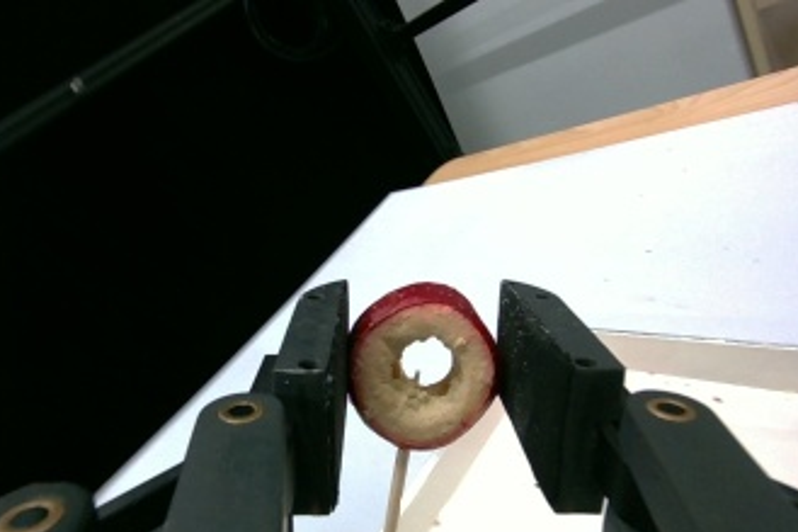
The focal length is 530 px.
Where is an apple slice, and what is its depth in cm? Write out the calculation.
Location: (418, 414)
Edge pixels: (423, 283), (423, 448)
Span in pixels = 448 - 283 = 165 px
Physical span ≈ 2.7 cm
Depth = focal length · physical span / span in pixels = 530 · 2.7 / 165 = 8.7 cm
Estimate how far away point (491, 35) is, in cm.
150.6
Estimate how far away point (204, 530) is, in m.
0.05
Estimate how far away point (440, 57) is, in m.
1.64
